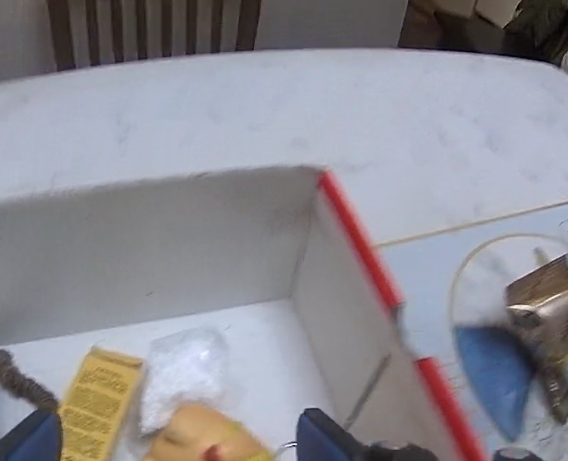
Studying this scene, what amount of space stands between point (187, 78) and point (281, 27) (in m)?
0.871

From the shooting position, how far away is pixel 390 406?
0.245 m

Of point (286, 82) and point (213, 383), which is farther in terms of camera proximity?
point (286, 82)

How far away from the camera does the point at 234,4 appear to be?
3.682 feet

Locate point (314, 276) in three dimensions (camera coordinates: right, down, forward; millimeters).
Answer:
(18, 25, 318)

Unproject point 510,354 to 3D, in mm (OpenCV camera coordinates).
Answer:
(160, 81, 363)

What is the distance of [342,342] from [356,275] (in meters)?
0.045

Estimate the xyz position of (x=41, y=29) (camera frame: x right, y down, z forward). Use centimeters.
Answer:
(-48.9, -43.7, 105.4)

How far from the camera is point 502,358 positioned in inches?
14.13

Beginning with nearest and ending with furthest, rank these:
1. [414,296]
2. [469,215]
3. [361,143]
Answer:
[414,296] < [469,215] < [361,143]

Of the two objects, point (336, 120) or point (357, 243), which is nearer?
point (357, 243)

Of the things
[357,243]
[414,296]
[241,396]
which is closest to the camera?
[357,243]

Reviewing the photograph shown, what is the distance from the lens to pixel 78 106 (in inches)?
19.02

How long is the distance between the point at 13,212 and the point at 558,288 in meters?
0.338

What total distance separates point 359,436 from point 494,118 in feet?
1.456

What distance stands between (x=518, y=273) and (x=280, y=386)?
22.8cm

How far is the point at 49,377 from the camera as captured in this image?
0.940 feet

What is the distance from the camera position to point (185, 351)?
27.9 centimetres

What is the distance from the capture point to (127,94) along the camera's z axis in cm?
50.7

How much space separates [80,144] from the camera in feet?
1.460

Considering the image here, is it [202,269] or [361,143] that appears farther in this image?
[361,143]

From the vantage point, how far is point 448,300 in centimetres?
38.8

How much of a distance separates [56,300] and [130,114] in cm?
24.5
